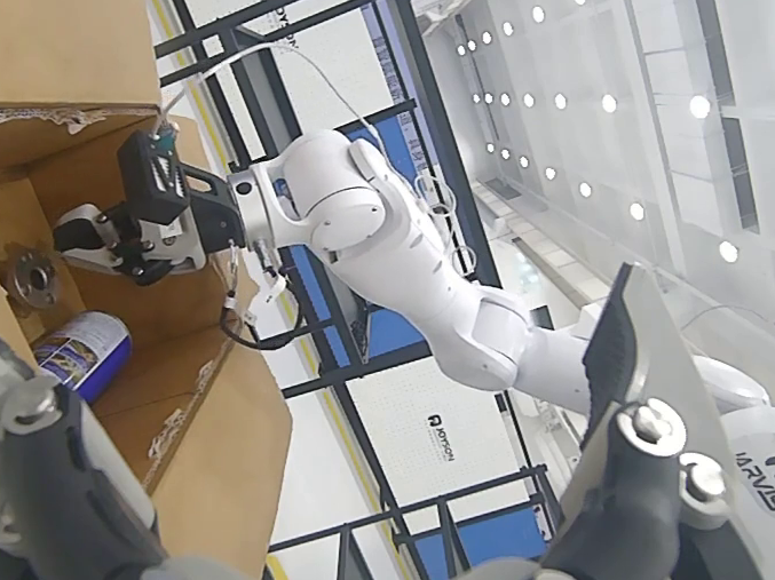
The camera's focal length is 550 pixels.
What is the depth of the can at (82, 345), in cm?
45.6
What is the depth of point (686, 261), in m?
5.54
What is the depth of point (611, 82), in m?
5.68
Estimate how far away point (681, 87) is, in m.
4.98
